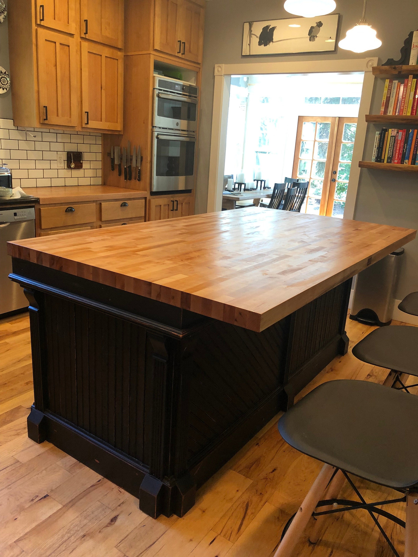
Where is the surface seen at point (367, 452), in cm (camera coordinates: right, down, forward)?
(38, 41, 104)

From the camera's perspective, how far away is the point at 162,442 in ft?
4.97

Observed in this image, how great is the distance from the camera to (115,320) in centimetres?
160

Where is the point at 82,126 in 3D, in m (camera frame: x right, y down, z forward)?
(-1.11, -1.33, 3.85)

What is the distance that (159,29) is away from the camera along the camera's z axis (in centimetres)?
393

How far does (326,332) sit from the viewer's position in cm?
275

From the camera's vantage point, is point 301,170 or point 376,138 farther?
point 301,170

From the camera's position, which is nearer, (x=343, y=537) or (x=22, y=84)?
(x=343, y=537)

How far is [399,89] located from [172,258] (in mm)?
2752

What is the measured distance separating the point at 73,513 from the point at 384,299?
2889 mm

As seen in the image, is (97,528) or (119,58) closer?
(97,528)

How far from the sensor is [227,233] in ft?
7.09

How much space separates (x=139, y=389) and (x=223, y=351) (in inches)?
13.7

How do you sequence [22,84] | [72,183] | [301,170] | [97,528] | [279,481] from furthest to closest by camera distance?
[301,170]
[72,183]
[22,84]
[279,481]
[97,528]

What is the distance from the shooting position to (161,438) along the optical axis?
1510mm

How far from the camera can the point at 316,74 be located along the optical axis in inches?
152

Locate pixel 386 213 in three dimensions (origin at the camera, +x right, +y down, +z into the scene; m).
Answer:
(1.51, -0.55, 3.73)

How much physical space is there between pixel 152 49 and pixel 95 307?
10.4 feet

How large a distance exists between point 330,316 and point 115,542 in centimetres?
180

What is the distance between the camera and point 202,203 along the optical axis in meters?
4.77

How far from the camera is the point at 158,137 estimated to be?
13.6ft

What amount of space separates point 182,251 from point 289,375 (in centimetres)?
104

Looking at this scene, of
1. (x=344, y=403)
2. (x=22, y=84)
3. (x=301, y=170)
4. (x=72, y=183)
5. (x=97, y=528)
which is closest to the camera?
(x=344, y=403)
